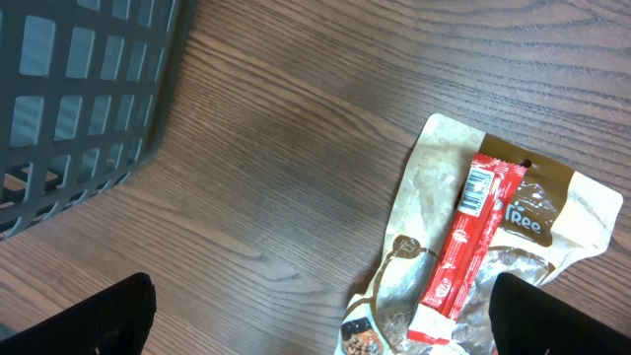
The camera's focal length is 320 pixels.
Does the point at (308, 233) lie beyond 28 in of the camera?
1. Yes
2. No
2
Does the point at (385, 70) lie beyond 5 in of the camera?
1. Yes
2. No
1
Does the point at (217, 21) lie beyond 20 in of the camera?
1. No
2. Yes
1
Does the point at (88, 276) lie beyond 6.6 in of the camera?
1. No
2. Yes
2
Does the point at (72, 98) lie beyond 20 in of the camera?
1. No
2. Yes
1
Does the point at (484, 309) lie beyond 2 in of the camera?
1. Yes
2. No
1
